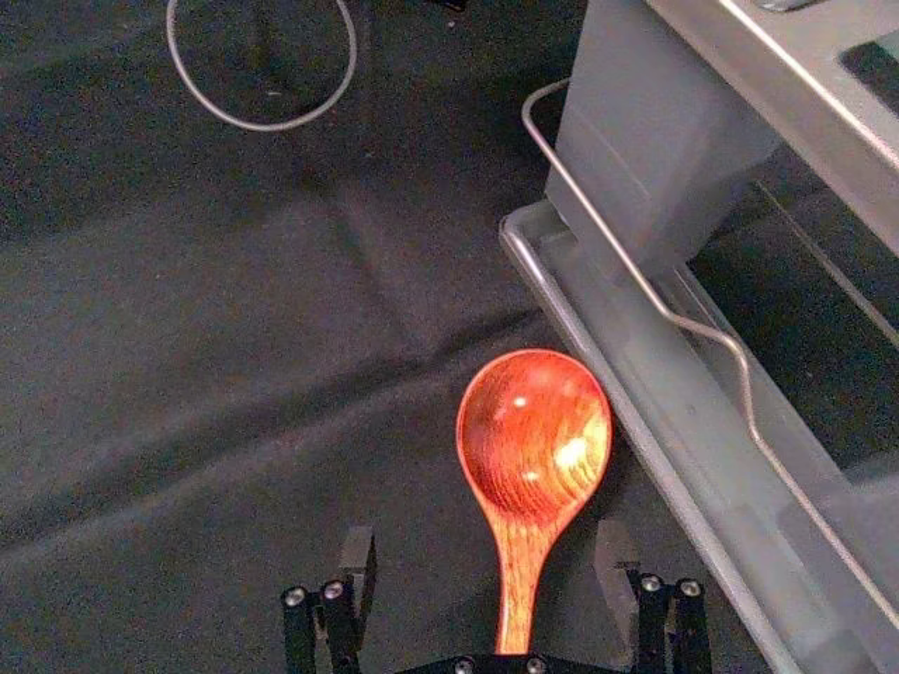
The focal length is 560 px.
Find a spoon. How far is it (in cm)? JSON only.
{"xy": [535, 417], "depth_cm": 22.9}
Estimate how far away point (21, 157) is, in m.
0.301
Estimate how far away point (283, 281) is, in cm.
27.1
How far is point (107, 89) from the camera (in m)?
0.323
